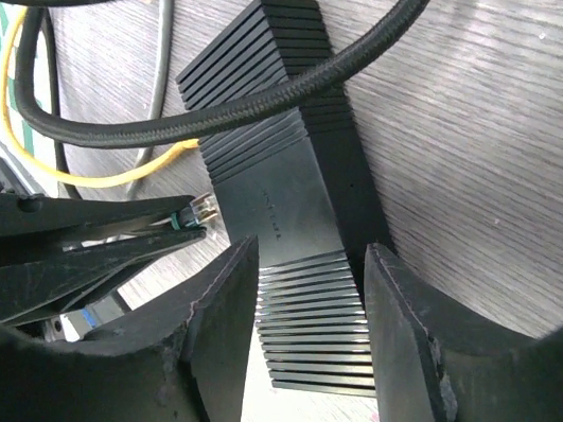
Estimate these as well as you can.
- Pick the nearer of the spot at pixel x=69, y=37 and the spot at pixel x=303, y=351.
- The spot at pixel x=303, y=351.
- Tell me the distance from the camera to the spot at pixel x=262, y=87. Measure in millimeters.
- 156 mm.
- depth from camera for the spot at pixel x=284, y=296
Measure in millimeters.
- 180 mm.
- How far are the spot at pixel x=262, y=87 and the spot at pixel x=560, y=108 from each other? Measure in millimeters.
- 91 mm.
